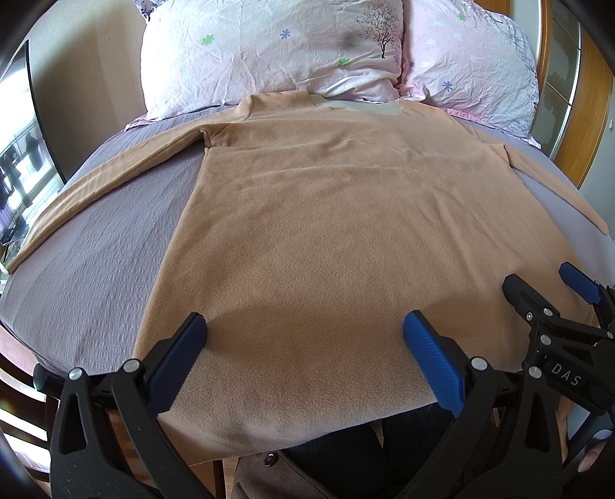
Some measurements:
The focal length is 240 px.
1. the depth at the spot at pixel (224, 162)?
20.6cm.
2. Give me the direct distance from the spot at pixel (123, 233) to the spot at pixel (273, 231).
13.4cm.
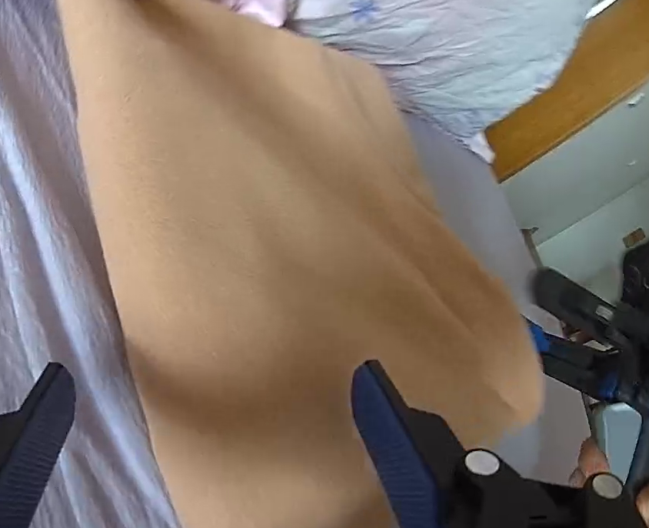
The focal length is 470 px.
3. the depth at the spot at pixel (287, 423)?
15.4cm.
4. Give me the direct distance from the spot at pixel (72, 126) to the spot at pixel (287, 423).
13.7cm.
